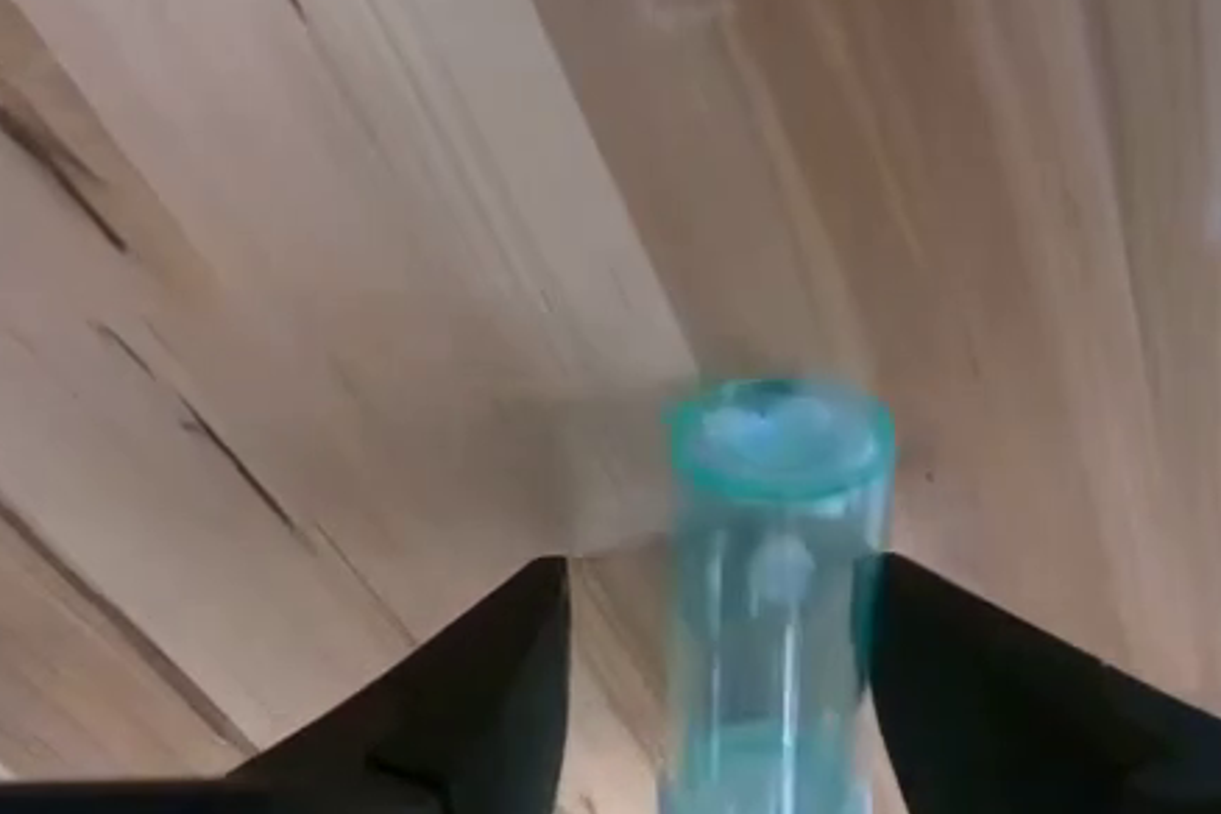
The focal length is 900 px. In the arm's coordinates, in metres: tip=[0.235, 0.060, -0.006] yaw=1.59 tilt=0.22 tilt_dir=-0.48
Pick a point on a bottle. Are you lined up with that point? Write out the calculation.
Bottle: at (779, 439)
Where the gripper would land: (732, 588)
Error right in the picture ≈ 0.003 m
Error up in the picture ≈ 0.024 m
Picture right, in the arm's axes = (cos(yaw), sin(yaw)) = (cos(1.59), sin(1.59)) = (-0.019, 1.000)
Picture up, in the arm's axes = (-sin(yaw), cos(yaw)) = (-1.000, -0.019)
Move = error right × picture right + error up × picture up = 0.003 × (-0.019, 1.000) + 0.024 × (-1.000, -0.019) = (-0.024, 0.003) m
New position = tip + move = (0.235, 0.060) + (-0.024, 0.003) = (0.211, 0.063) m
Length of the move = √((-0.024)² + 0.003²) = 0.024 m
Lined up (within 0.02 m)? 0.024 ≥ 0.02, so no
